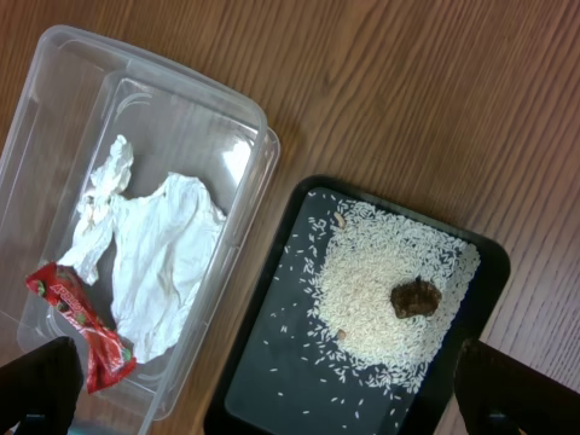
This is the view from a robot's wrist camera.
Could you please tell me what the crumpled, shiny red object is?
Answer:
It looks like a wrapper.
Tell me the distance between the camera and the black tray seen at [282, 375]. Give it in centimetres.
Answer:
39.4 cm
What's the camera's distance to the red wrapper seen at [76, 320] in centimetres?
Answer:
36.6 cm
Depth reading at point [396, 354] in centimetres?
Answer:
38.1 cm
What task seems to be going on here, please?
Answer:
Possibly sorting bits out of the white grains.
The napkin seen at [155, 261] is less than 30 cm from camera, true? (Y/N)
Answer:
N
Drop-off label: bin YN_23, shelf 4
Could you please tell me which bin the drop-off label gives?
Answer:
Bin YN_23.
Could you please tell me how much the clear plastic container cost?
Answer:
Sorry, the photo can't show that.
